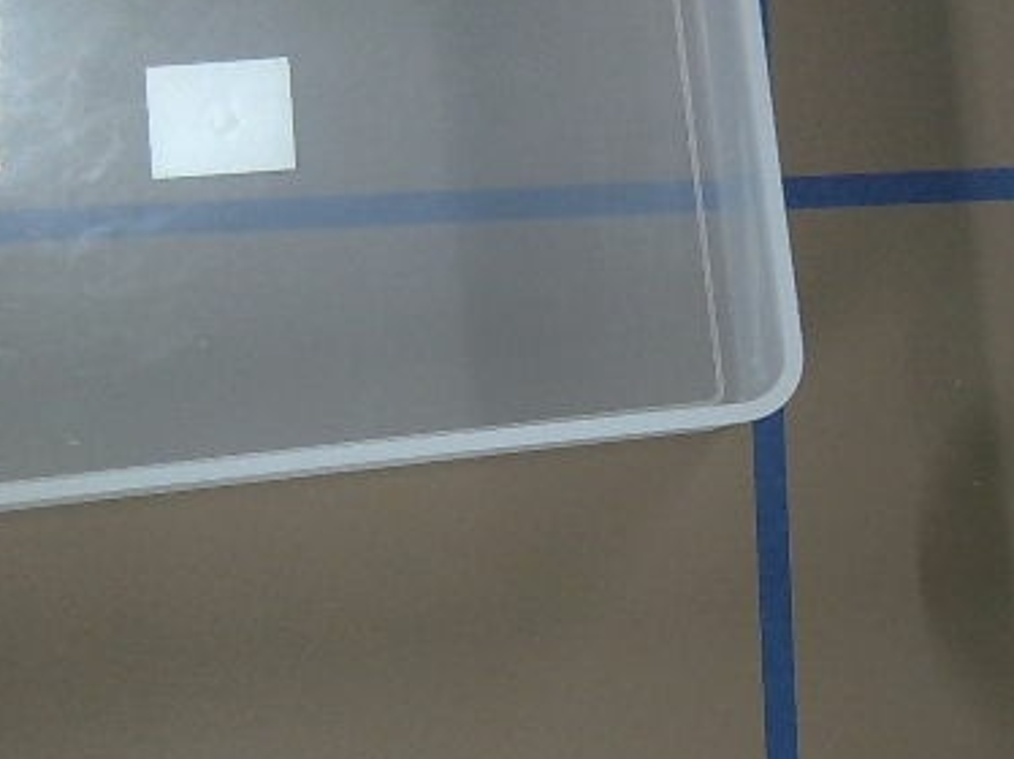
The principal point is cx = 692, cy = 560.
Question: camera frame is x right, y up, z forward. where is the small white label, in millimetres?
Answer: -146, 138, 387

